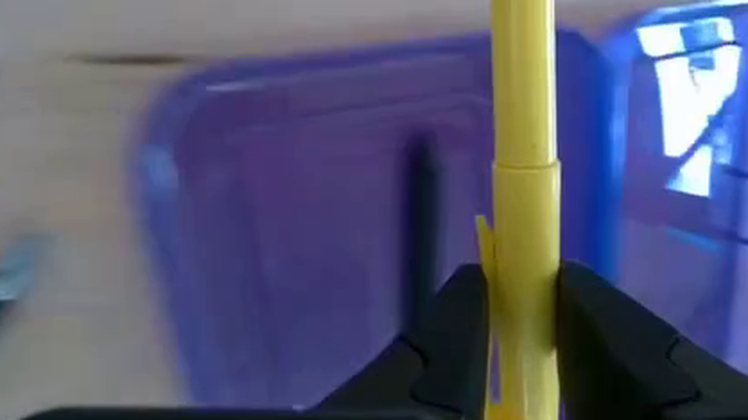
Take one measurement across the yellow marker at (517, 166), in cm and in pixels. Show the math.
True span ≈ 1.0 cm
Endpoints: (494, 166), (558, 166)
Span in pixels = 558 - 494 = 64 px
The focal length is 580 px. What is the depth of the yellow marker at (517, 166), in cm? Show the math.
Distance from the camera = focal length * true span / span in pixels = 580 * 1.0 / 64 = 9.1 cm
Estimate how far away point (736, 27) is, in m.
0.275
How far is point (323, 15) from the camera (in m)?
0.179
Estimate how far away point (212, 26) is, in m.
0.165
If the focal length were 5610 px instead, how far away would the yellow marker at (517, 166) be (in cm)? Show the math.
Distance from the camera = focal length * true span / span in pixels = 5610 * 1.0 / 64 = 87.7 cm
